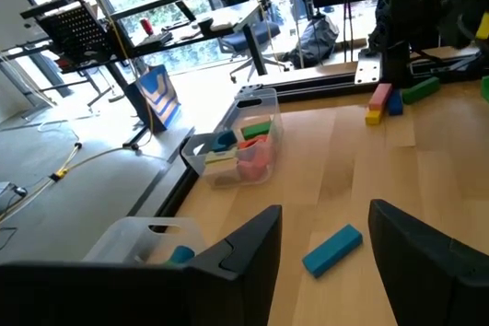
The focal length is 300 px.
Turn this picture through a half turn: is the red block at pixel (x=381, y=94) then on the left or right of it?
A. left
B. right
A
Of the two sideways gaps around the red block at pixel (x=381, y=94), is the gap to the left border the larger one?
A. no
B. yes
B
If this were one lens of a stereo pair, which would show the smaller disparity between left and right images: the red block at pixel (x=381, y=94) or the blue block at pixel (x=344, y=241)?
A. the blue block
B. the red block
B
